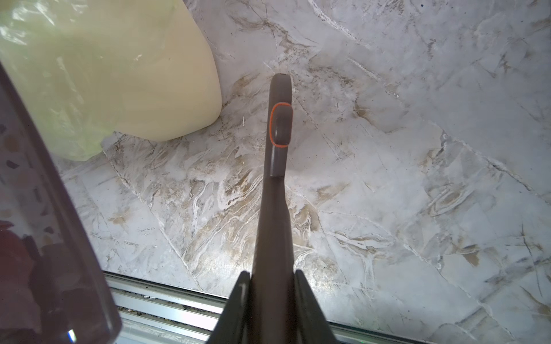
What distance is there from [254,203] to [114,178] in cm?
31.8

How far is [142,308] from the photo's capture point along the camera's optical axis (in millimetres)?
377

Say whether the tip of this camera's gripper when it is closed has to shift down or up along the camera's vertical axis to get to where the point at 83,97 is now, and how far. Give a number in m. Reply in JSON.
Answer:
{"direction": "up", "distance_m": 0.110}

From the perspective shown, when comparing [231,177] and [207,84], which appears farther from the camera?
[231,177]

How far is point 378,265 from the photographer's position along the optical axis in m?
0.308

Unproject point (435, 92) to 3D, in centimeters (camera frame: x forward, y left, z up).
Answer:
(31.9, -27.1, 12.0)

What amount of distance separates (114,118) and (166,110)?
0.288 feet

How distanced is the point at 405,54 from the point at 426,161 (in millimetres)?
177

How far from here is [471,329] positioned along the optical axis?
27.7 cm

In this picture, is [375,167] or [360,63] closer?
[375,167]

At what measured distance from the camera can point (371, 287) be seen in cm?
30.6

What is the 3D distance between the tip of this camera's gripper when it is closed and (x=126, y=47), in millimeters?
208

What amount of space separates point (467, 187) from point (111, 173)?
26.20 inches

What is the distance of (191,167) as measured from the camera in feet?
1.274

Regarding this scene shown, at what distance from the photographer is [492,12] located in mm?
315

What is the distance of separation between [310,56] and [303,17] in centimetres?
7.9

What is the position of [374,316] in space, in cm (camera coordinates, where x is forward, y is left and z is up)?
(30.1, -16.2, -21.4)

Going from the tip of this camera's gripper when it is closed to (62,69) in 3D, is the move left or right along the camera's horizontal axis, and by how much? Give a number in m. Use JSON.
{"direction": "left", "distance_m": 0.166}

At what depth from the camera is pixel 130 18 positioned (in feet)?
0.527

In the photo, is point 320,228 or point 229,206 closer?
point 320,228

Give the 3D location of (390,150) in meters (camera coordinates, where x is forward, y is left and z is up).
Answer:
(0.322, -0.199, 0.031)

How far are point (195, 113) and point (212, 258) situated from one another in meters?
0.247

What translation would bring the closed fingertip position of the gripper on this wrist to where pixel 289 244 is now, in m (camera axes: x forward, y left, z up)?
(0.007, -0.011, 0.014)

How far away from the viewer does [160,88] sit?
24.1 centimetres

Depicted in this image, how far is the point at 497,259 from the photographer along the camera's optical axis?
28.0 centimetres
